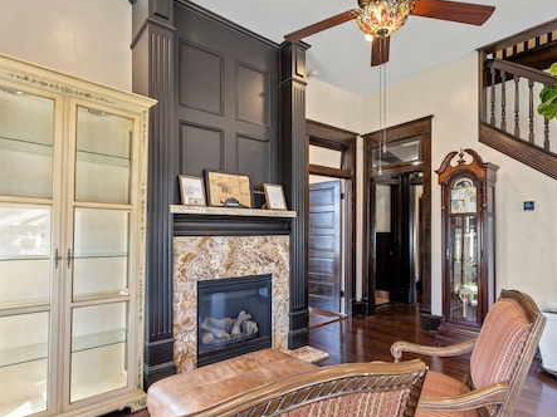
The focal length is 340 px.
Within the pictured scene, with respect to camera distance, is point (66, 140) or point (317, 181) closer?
point (66, 140)

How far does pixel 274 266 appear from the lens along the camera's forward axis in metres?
3.59

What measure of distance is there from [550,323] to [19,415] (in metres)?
4.02

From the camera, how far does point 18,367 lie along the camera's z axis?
2165 millimetres

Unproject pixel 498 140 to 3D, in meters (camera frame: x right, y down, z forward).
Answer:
(2.50, -0.77, 3.78)

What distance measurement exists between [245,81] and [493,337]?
315cm

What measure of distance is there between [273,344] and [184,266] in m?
1.30

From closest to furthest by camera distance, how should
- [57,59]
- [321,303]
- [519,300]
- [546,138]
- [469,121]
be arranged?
1. [519,300]
2. [57,59]
3. [546,138]
4. [469,121]
5. [321,303]

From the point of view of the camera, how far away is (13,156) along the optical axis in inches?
89.0

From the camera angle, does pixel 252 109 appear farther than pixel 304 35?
Yes

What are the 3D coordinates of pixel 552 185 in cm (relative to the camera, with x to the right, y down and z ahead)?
(281, -23, 334)

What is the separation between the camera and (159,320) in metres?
2.78

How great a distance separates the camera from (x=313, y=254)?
5499 mm

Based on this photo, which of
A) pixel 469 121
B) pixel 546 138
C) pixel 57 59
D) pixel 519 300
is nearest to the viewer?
pixel 519 300

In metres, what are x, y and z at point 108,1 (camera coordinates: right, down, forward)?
(-1.40, -1.72, 3.08)

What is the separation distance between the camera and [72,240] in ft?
7.49

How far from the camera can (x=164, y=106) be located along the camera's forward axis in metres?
2.95

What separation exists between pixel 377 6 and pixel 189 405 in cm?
251

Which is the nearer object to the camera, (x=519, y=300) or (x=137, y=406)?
(x=519, y=300)

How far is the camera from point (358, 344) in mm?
3743

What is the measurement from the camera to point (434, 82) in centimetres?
443

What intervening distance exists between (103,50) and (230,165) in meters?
1.38

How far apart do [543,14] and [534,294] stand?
2795mm
